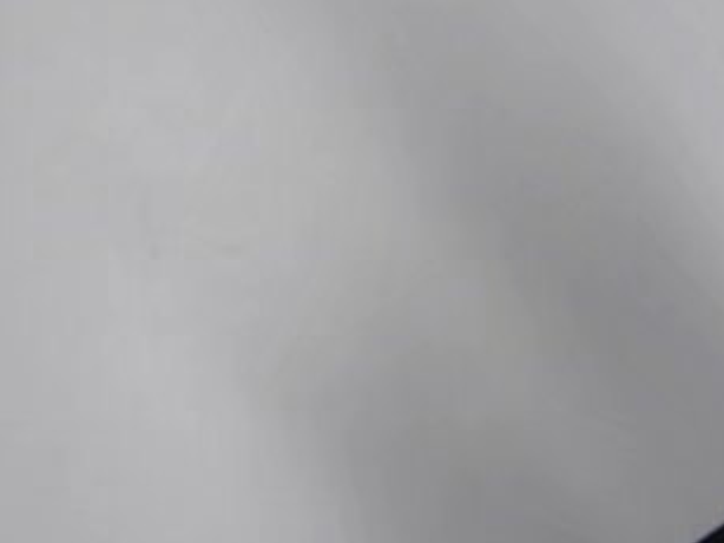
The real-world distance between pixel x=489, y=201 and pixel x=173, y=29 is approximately 0.089 metres.
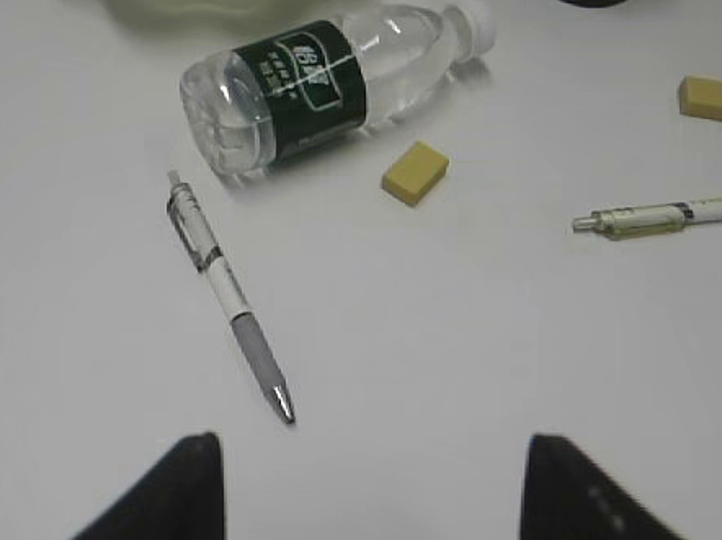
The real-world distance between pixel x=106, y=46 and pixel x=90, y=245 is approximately 0.140 metres.
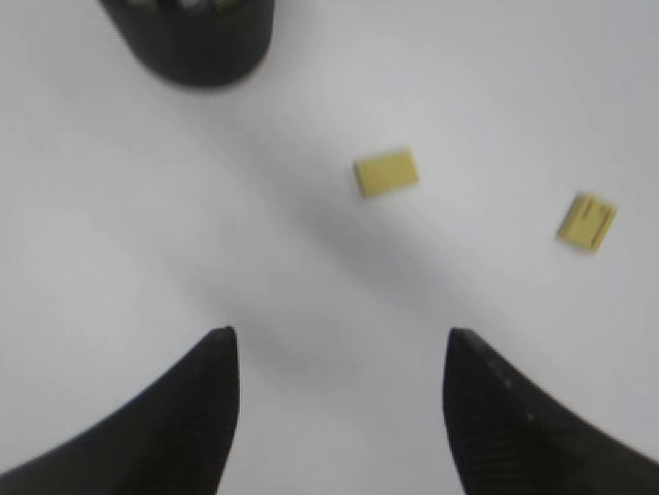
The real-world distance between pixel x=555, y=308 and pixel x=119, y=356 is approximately 0.243 metres.
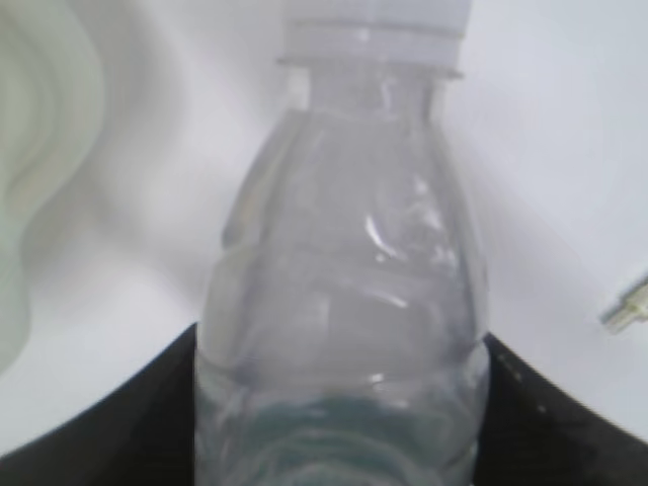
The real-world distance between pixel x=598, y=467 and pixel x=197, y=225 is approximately 0.153 metres.
